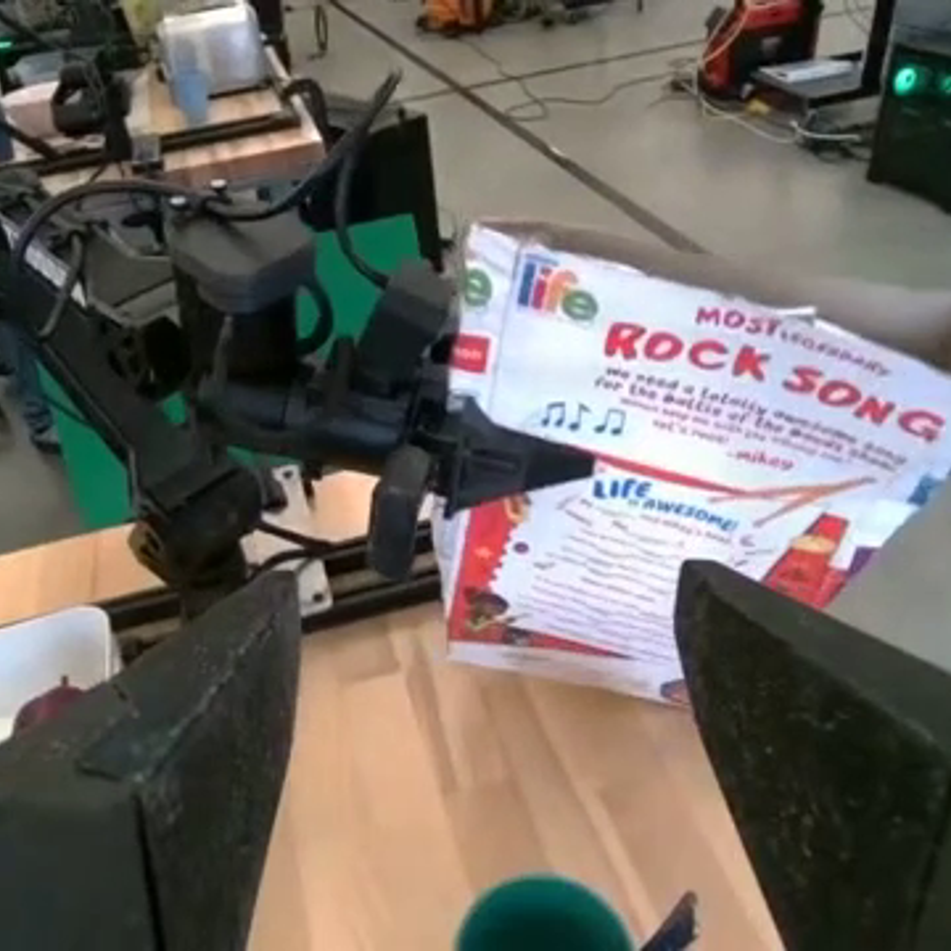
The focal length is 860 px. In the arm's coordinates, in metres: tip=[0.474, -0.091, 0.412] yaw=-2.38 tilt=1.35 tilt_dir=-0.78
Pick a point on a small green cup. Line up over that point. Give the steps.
Small green cup: at (540, 912)
Spot straight below the gripper: below the picture
Error right in the picture ≈ 0.014 m
Error up in the picture ≈ 0.138 m
Picture right, in the arm's axes = (cos(yaw), sin(yaw)) = (cos(-2.38), sin(-2.38)) = (-0.724, -0.690)
Picture up, in the arm's axes = (-sin(yaw), cos(yaw)) = (0.690, -0.724)
Move = error right × picture right + error up × picture up = 0.014 × (-0.724, -0.690) + 0.138 × (0.690, -0.724) = (0.085, -0.110) m
Target = tip + move = (0.474, -0.091) + (0.085, -0.110) = (0.559, -0.201) m
Length of the move = √(0.085² + (-0.110)²) = 0.139 m
Lined up before the move (within 0.02 m)? 0.139 ≥ 0.02, so no
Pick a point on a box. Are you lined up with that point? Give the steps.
Box: at (775, 397)
Spot straight below the gripper: below the picture
Error right in the picture ≈ 0.140 m
Error up in the picture ≈ 0.249 m
Picture right, in the arm's axes = (cos(yaw), sin(yaw)) = (cos(-2.38), sin(-2.38)) = (-0.724, -0.690)
Picture up, in the arm's axes = (-sin(yaw), cos(yaw)) = (0.690, -0.724)
Move = error right × picture right + error up × picture up = 0.140 × (-0.724, -0.690) + 0.249 × (0.690, -0.724) = (0.070, -0.277) m
Target = tip + move = (0.474, -0.091) + (0.070, -0.277) = (0.544, -0.368) m
Length of the move = √(0.070² + (-0.277)²) = 0.286 m
Lined up (within 0.02 m)? 0.286 ≥ 0.02, so no
